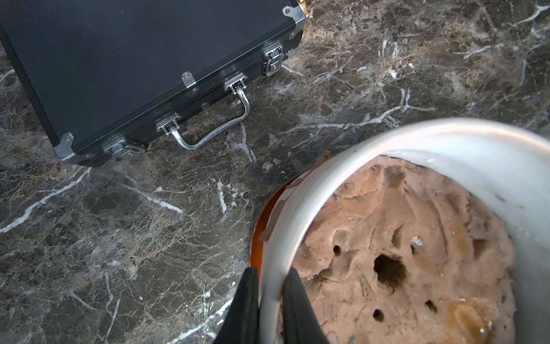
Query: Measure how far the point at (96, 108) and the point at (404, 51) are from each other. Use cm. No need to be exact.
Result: ~40cm
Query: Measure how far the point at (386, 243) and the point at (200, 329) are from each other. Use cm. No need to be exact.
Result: ~24cm
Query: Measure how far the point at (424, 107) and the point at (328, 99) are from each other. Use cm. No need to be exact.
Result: ~14cm
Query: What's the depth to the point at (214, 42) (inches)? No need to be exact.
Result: ~8in
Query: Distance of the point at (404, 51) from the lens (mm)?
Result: ~280mm
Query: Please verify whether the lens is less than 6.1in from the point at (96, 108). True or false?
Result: False
